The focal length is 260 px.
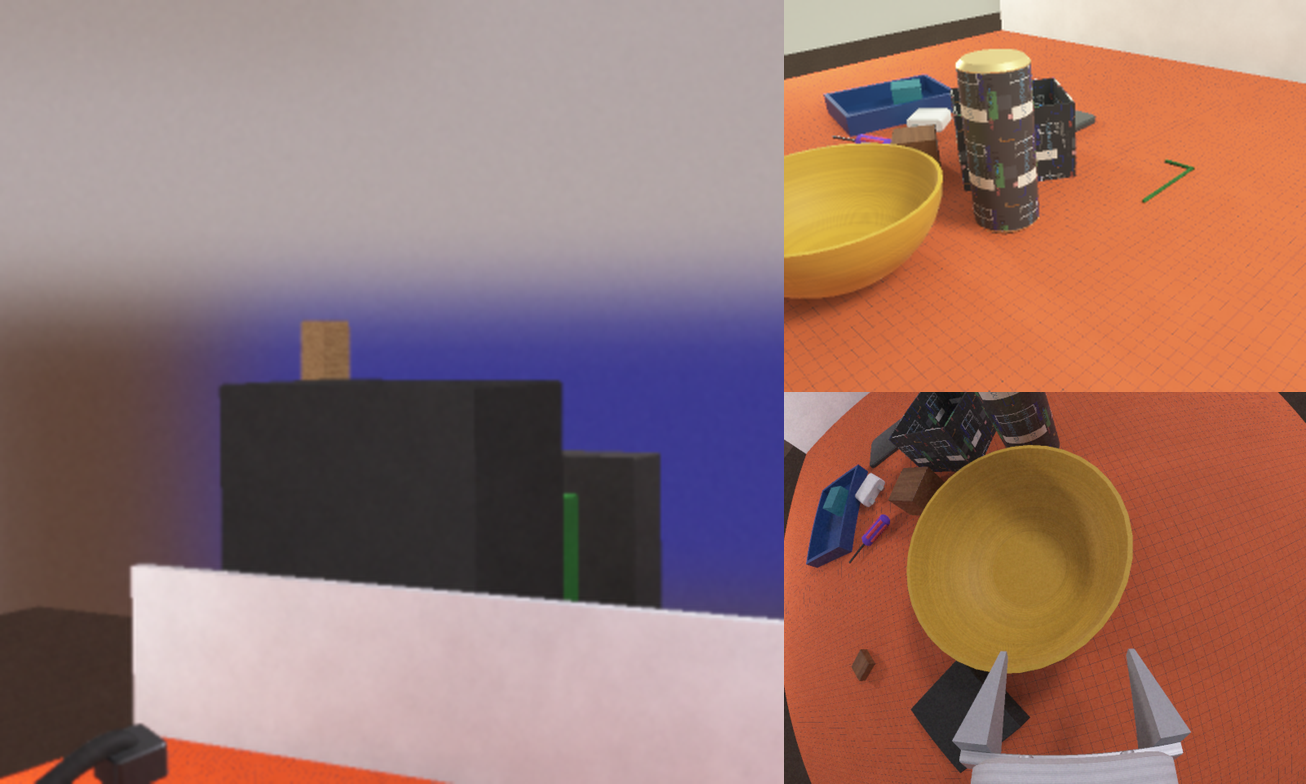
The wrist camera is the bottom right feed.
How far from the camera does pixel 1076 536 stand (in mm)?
206

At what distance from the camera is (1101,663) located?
193 mm

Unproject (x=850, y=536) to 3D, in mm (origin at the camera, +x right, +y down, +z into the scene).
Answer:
(-272, -71, 282)

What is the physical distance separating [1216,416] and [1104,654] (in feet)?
0.969

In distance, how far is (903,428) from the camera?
0.715 feet

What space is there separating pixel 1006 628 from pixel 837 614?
266 millimetres

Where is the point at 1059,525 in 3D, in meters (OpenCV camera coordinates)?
(0.013, -0.053, 0.214)

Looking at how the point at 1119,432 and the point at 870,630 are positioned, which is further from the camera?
the point at 870,630

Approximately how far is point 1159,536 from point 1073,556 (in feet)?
0.251

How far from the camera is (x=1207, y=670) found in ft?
0.563

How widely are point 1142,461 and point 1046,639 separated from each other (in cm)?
18.7

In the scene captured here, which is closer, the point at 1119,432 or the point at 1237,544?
the point at 1237,544

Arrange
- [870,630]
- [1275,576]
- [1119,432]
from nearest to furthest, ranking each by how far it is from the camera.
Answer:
[1275,576], [1119,432], [870,630]

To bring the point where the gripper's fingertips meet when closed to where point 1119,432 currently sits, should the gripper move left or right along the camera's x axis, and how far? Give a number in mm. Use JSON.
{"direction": "right", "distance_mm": 66}

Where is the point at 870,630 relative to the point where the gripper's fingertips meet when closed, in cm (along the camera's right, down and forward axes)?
(-21.6, 1.6, 12.1)

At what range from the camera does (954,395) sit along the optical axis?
25.0cm

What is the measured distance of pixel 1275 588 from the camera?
0.546 ft

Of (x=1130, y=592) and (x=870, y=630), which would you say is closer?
(x=1130, y=592)

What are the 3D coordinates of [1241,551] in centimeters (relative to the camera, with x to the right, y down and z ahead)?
(17.5, -3.2, 18.0)

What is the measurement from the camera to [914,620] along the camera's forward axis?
238mm

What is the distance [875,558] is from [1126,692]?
12.23 inches

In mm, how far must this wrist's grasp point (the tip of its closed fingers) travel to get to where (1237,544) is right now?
182

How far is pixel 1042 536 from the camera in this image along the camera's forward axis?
21.9 centimetres

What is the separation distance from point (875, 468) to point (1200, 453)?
0.441 metres

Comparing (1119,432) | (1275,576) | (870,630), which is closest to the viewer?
(1275,576)

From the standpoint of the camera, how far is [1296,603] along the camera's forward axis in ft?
0.517
